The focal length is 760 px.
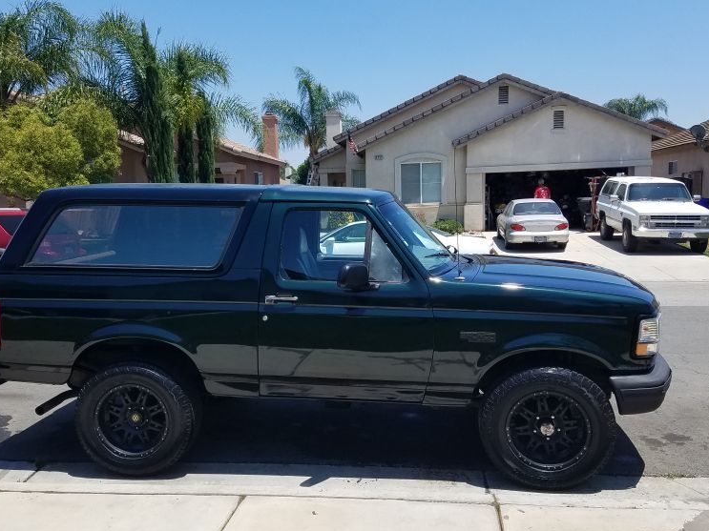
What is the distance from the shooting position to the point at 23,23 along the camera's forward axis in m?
23.7

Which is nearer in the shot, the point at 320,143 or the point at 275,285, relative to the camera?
the point at 275,285

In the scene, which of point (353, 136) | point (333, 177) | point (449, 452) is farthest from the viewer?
point (333, 177)

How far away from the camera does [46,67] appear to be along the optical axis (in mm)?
24172

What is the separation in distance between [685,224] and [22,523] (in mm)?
18890

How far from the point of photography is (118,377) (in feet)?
16.2

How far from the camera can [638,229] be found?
20.1m

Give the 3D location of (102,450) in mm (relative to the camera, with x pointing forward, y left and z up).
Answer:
(5001, 1683, -1237)

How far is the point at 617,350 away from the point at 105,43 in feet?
78.6

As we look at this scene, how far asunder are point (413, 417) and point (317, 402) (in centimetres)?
89

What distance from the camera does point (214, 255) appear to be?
4969 mm

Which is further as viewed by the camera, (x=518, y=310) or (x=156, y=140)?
(x=156, y=140)

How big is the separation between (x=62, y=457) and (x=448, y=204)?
23.3 meters

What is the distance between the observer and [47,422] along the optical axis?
20.7 ft

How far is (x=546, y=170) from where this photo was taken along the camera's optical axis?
27.1 metres

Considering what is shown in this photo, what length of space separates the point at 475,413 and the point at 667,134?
25.5 metres

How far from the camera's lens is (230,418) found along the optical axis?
6.36 meters

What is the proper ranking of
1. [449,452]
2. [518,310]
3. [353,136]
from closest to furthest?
[518,310] < [449,452] < [353,136]

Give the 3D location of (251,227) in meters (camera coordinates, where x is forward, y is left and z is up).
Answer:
(4.96, 0.68, 0.25)

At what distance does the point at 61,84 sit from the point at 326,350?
22.7m

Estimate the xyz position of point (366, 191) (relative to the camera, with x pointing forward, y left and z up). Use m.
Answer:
(5.19, -0.08, 0.51)

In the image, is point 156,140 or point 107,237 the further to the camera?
point 156,140

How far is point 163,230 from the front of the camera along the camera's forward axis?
16.6 ft
